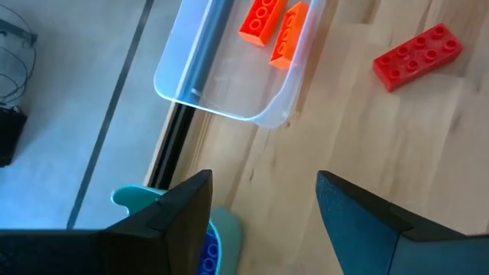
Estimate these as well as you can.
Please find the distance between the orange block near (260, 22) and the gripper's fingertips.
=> 24.0 cm
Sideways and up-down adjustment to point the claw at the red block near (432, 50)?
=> right: 15.6 cm, then up: 5.6 cm
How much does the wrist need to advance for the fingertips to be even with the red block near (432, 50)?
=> 13.7 cm
